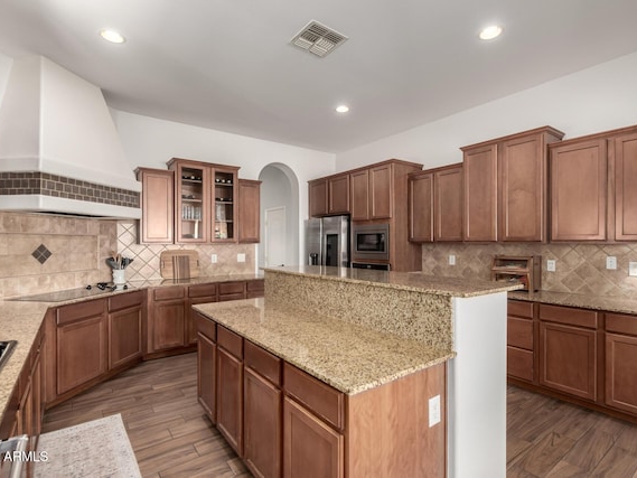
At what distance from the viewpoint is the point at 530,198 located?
322 cm

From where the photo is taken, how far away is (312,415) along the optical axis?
1.42m

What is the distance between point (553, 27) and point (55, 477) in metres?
4.61

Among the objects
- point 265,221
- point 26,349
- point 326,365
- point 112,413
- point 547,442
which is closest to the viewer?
point 326,365

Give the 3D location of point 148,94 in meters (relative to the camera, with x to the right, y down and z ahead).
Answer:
(-1.89, -1.61, 3.78)

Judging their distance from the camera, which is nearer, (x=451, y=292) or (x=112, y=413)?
(x=451, y=292)

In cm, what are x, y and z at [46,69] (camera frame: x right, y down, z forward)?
(-243, -151, 305)

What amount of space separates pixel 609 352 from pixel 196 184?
4.80 m

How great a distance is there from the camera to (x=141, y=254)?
14.3 feet

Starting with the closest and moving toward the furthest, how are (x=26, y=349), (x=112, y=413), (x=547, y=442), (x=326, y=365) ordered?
(x=326, y=365) < (x=26, y=349) < (x=547, y=442) < (x=112, y=413)

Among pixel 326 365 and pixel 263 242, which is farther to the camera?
pixel 263 242

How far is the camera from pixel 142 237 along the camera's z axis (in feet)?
13.6

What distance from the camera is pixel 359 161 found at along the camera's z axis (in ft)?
19.2

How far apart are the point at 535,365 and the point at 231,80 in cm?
402

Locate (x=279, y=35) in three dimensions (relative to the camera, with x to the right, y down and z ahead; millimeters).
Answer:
(-307, -1613, 2656)

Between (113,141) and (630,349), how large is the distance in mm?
5075

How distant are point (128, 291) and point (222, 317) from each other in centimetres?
185

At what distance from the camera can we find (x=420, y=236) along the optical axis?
14.4 ft

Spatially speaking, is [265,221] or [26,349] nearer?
[26,349]

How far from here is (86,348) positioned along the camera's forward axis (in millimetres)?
3151

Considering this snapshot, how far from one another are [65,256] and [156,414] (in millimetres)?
1993

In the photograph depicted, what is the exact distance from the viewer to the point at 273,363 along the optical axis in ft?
5.59

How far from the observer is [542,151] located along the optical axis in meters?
3.12
